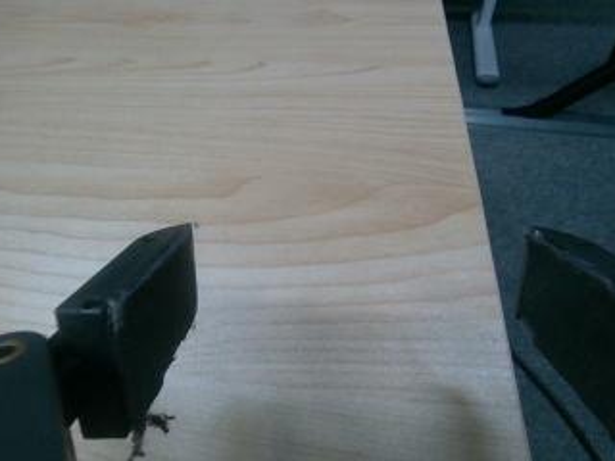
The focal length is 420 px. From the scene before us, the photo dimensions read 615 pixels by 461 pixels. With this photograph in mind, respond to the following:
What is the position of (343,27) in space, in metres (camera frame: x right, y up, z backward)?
(0.023, 0.131, -0.268)

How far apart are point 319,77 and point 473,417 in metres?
0.183

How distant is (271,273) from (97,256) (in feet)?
0.212

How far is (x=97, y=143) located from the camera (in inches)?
7.77

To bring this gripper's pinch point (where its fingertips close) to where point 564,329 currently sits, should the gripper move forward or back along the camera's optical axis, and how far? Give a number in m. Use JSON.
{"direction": "back", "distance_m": 0.033}

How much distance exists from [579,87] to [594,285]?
1.231 m

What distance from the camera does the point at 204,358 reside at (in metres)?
0.125

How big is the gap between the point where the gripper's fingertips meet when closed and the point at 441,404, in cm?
4.9

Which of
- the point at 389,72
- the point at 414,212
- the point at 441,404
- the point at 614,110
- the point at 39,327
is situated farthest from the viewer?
the point at 614,110

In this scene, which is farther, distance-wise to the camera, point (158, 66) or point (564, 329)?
point (158, 66)

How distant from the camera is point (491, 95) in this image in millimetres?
1167

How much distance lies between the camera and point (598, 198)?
37.31 inches

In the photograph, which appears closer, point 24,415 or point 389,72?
point 24,415

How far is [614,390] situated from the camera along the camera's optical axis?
67mm

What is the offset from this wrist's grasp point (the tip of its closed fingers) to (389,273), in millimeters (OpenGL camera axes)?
(17, -8, -30)

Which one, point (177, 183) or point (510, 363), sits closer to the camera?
point (510, 363)

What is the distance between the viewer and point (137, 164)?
0.186 meters

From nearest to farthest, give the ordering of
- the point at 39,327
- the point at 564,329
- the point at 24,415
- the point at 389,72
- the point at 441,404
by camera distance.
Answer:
the point at 24,415 → the point at 564,329 → the point at 441,404 → the point at 39,327 → the point at 389,72

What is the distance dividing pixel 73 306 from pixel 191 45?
0.238 meters

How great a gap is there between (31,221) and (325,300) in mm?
121

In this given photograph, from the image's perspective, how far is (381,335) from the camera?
128mm

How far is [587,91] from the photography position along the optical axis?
1.044 metres

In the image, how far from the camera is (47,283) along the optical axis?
146 mm

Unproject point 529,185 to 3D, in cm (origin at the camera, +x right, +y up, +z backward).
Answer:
(52.8, 10.7, -98.1)

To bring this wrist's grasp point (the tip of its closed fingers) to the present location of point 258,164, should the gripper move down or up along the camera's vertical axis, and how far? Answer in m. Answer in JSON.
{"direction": "up", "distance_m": 0.035}

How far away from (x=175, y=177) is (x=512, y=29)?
1.621m

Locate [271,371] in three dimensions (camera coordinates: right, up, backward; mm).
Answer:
(-10, -41, -122)
